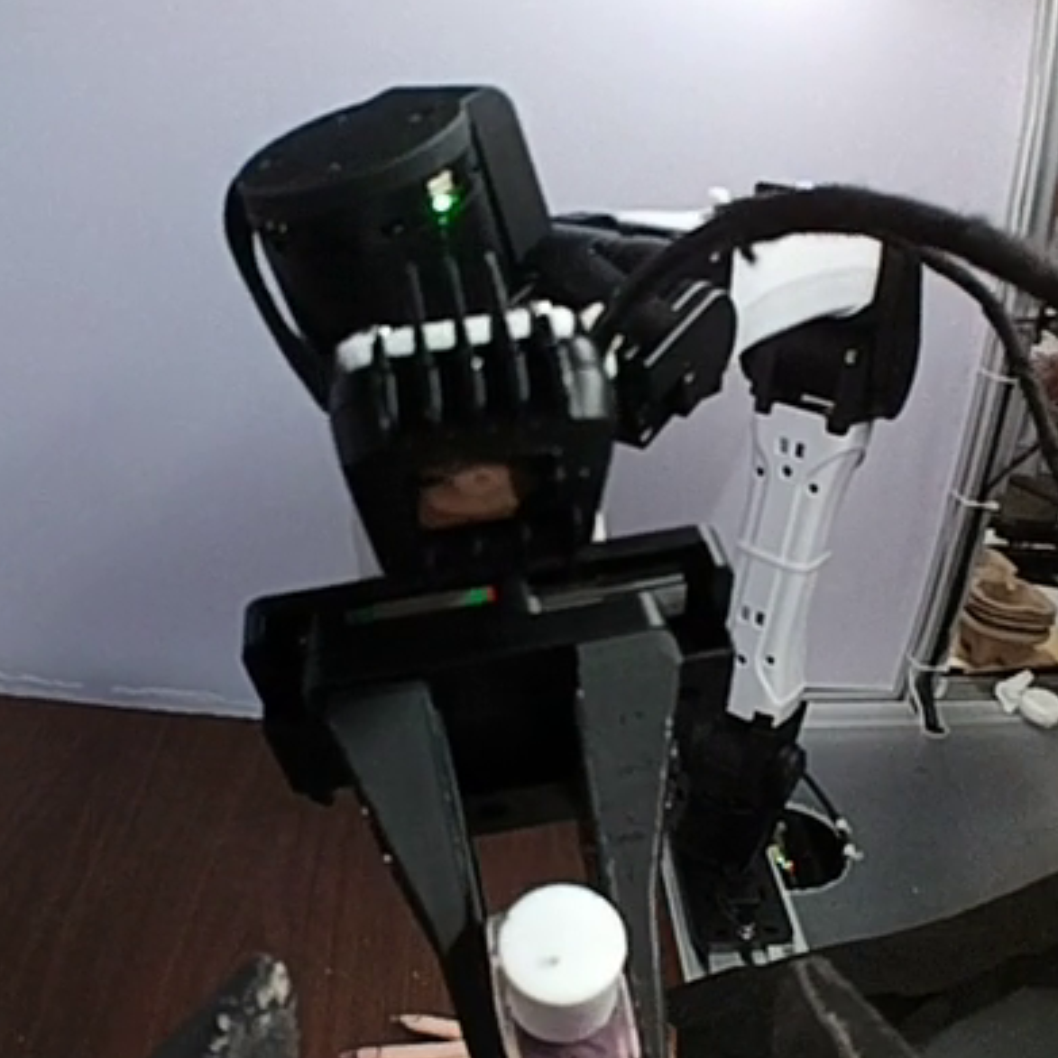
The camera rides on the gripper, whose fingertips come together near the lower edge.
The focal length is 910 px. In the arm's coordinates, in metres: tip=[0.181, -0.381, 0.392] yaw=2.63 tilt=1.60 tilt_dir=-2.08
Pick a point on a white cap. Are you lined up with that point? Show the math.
White cap: pixel (561, 934)
Going straight down, the gripper lands: below the picture
Gap right in the picture ≈ 0.003 m
Gap up in the picture ≈ 0.011 m
Picture right, in the arm's axes = (cos(yaw), sin(yaw)) = (cos(2.63), sin(2.63)) = (-0.872, 0.490)
Picture up, in the arm's axes = (-sin(yaw), cos(yaw)) = (-0.490, -0.872)
Move = gap right × picture right + gap up × picture up = 0.003 × (-0.872, 0.490) + 0.011 × (-0.490, -0.872) = (-0.008, -0.008) m
Goal = tip + move = (0.181, -0.381) + (-0.008, -0.008) = (0.173, -0.389) m
Length of the move = √((-0.008)² + (-0.008)²) = 0.011 m
Lined up (within 0.02 m)? 0.011 < 0.02, so yes
